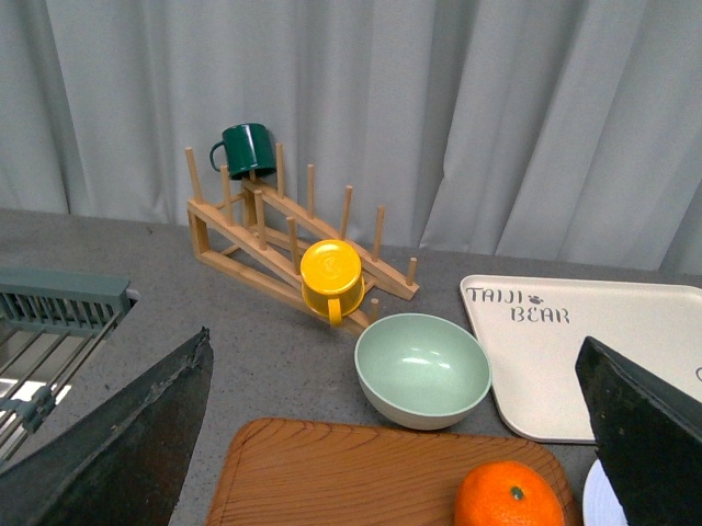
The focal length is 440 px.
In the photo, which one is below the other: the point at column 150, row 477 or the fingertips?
the point at column 150, row 477
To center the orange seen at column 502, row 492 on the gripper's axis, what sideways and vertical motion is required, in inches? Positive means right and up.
3.8, -8.7
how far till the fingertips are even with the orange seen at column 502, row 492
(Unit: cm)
10.6
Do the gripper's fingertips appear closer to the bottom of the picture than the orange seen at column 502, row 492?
no
